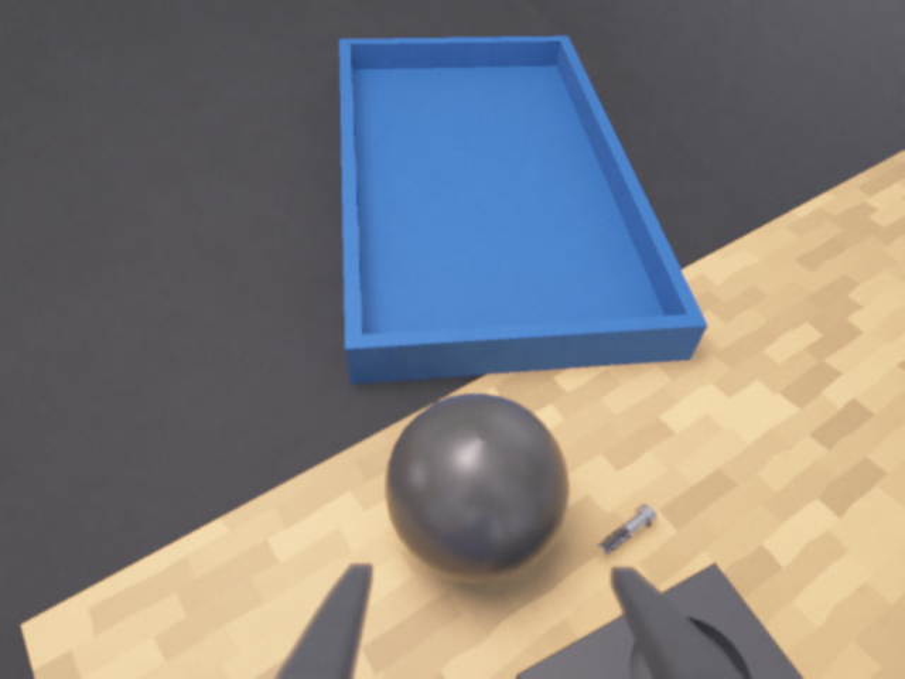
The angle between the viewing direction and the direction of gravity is 40 deg.
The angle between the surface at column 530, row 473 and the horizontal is 35 deg.
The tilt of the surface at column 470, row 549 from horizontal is 64 deg.
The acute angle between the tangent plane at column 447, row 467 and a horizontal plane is 25 deg.
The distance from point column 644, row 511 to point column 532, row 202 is 16.6 cm.
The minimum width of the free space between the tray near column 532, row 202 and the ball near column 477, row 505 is 3.4 cm.
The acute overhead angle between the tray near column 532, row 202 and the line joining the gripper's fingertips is 83 deg.
